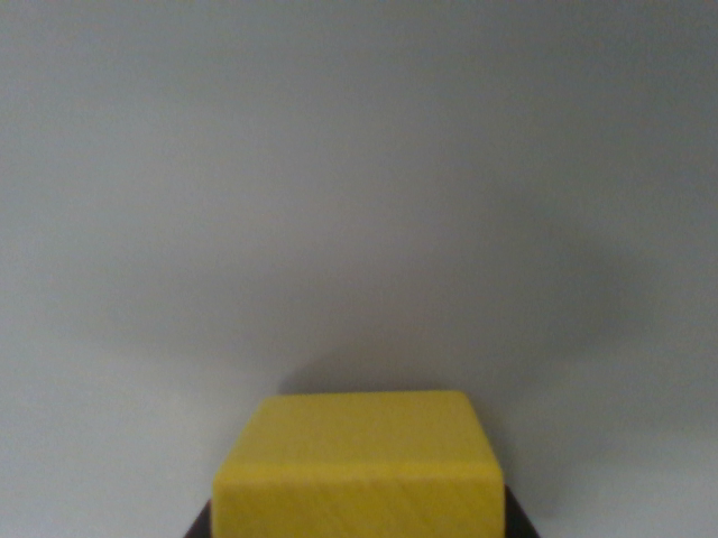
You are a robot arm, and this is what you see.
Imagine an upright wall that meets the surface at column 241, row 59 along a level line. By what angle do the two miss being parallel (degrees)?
90 degrees
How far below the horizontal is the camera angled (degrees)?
84 degrees
